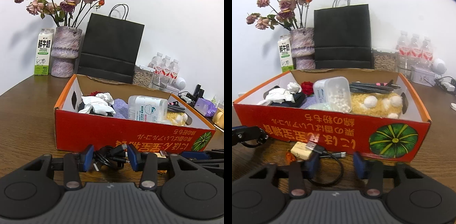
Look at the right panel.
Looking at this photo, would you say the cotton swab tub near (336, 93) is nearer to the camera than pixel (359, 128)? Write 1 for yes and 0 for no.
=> 0
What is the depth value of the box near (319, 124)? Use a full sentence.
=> The box near (319, 124) sits 15.3cm from the camera.
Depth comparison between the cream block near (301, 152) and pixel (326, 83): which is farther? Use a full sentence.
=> Of the two, the cream block near (301, 152) and pixel (326, 83), the farther is pixel (326, 83).
